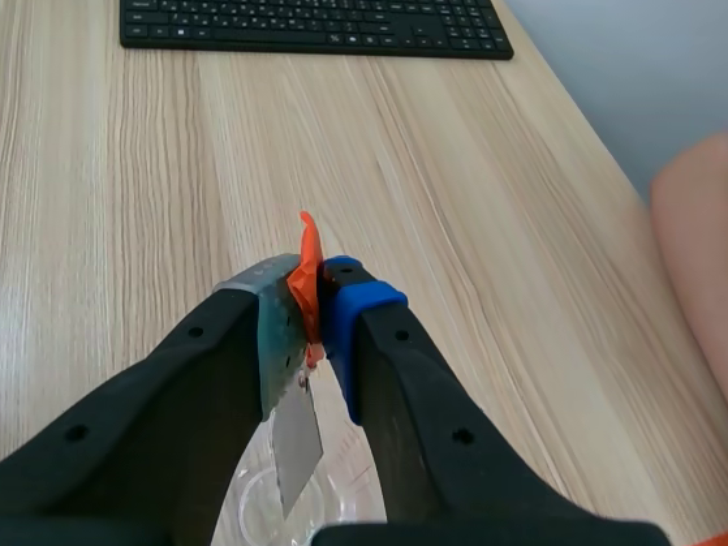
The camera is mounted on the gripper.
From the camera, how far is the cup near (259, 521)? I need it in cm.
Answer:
~28.1 cm
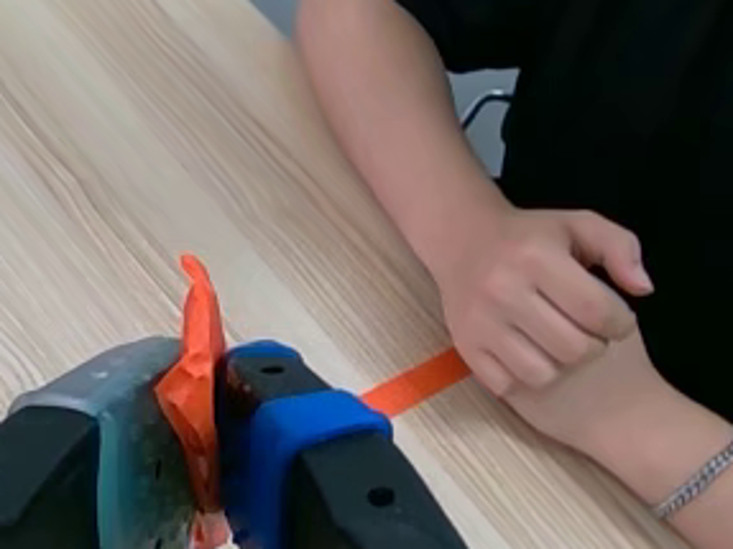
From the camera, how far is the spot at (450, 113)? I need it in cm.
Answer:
~63.5 cm
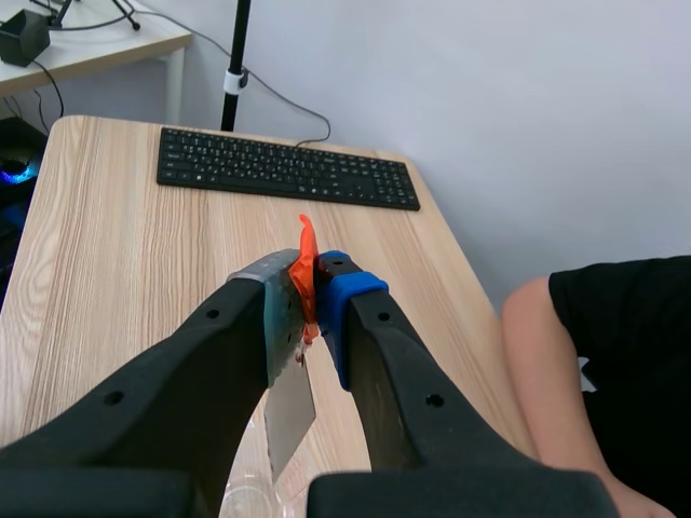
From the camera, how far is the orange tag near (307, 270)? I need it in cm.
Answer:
~11.9 cm
